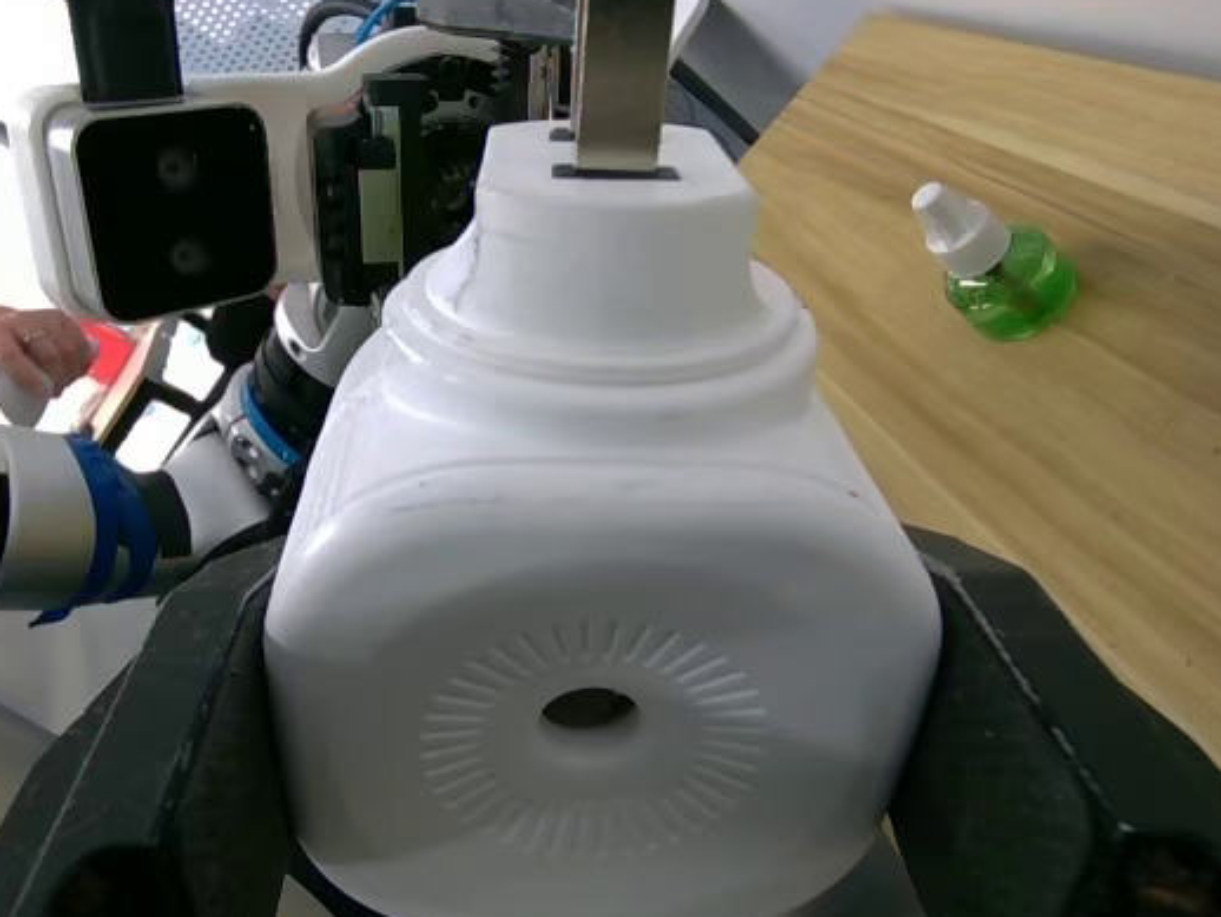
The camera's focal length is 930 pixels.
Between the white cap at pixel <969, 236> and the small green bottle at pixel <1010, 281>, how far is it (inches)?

1.1in

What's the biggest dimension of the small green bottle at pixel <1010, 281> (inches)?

3.1in

